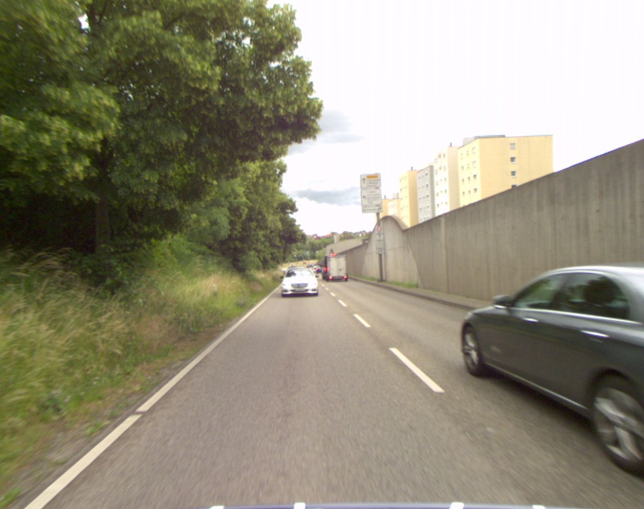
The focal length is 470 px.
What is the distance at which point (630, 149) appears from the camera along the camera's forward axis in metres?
8.34

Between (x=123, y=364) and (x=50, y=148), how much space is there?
3.57 metres

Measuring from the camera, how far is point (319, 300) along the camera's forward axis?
20775 mm

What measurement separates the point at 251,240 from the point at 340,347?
20.4 metres

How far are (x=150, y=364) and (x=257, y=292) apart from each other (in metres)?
17.8

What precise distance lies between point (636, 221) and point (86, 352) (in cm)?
921

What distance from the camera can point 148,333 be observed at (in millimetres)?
8977

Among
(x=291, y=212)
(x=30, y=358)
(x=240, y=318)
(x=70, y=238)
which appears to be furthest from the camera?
(x=291, y=212)

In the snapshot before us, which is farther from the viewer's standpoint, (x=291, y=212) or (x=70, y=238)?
(x=291, y=212)

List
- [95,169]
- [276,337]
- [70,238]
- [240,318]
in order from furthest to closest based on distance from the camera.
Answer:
1. [240,318]
2. [70,238]
3. [276,337]
4. [95,169]

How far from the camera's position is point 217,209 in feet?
72.4

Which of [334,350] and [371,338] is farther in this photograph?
[371,338]

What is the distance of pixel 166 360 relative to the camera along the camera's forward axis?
26.6 ft

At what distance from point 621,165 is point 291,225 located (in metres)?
40.1

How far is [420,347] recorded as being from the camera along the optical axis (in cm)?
898

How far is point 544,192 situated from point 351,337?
5.71 m

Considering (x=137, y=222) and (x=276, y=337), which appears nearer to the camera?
(x=276, y=337)

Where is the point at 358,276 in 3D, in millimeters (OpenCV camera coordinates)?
(3502, 2305, 46870)

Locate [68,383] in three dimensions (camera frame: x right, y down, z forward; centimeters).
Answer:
(-325, 164, 573)

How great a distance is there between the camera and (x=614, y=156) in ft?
28.7

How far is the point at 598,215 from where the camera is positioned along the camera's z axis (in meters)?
9.34

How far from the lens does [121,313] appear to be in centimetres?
927

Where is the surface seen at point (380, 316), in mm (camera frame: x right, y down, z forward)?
(1718, 1915, 14329)
